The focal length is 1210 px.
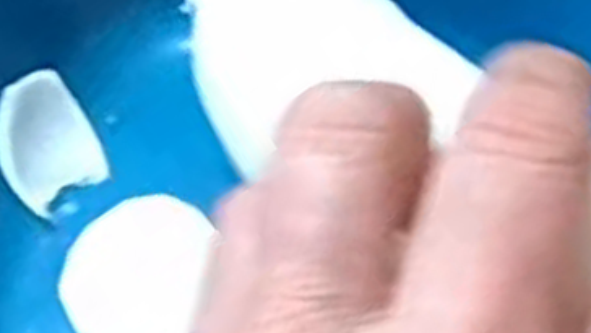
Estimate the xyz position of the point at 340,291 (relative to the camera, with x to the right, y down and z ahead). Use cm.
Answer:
(0.6, 1.6, 15.2)

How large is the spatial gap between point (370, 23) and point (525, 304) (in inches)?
6.75

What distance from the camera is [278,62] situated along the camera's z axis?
1.021 ft

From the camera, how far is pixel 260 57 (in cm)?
31.5

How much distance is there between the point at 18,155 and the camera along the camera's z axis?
0.351 metres

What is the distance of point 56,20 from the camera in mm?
366

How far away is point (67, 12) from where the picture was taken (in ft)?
1.203

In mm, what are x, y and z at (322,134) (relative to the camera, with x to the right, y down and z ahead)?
(4, -4, 157)

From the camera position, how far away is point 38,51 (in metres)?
0.365

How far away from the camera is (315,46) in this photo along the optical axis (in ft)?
1.016

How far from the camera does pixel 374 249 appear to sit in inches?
6.08

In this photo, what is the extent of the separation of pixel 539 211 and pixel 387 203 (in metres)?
0.020

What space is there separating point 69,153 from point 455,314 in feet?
0.761

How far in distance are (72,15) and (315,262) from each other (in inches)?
9.20

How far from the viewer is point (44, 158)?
0.354 m

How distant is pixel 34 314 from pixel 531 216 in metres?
0.209

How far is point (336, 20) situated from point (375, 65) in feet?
0.069

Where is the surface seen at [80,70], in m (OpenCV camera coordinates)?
(-0.065, -0.029, 0.370)
